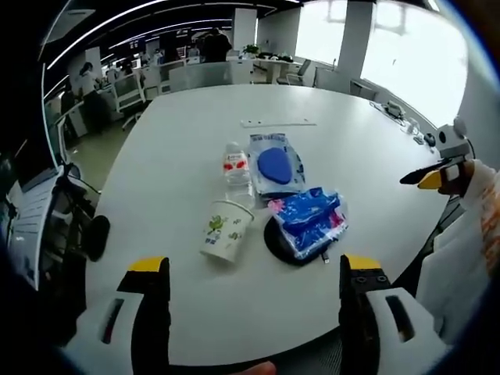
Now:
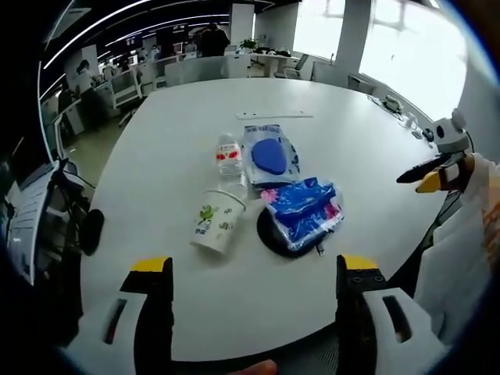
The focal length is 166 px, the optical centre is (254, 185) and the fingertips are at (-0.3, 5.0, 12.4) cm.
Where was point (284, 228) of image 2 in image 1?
[291, 238]
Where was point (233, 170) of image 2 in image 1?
[240, 180]
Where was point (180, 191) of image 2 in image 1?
[187, 200]
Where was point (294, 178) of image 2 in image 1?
[299, 187]
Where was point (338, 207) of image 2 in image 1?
[342, 216]
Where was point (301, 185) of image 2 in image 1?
[306, 195]
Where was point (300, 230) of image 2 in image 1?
[306, 239]
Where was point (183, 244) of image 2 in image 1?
[191, 252]
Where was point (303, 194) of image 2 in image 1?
[309, 204]
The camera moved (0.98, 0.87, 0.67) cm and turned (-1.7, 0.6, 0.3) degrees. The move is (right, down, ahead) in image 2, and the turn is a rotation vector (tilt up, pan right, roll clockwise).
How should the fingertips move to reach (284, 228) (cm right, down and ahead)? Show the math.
Same point in image 1: (291, 238)
Lens distortion: small
Corrected for the turn = (291, 238) rotated by (1.7, -0.6, -0.3) degrees = (289, 232)
Parallax in x = 289 - 284 = 5 px, too small to triangulate
Depth ≈ 22.9 cm
Right of the camera ≈ 4.2 cm
Down from the camera ≈ 6.2 cm
Offset = (right, down, depth) - fingertips = (4.2, 6.2, 22.9) - (-0.3, 5.0, 12.4) = (4.5, 1.2, 10.5) cm
Is that point where the fingertips would close? no
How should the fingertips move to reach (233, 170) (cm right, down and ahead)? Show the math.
Same point in image 1: (240, 180)
Lens distortion: small
Corrected for the turn = (240, 180) rotated by (1.7, -0.6, -0.3) degrees = (238, 175)
Parallax in x = 238 - 233 = 5 px, too small to triangulate
Depth ≈ 28.6 cm
Right of the camera ≈ -3.8 cm
Down from the camera ≈ -2.6 cm
Offset = (right, down, depth) - fingertips = (-3.8, -2.6, 28.6) - (-0.3, 5.0, 12.4) = (-3.5, -7.6, 16.2) cm
Is that point where the fingertips would close? no
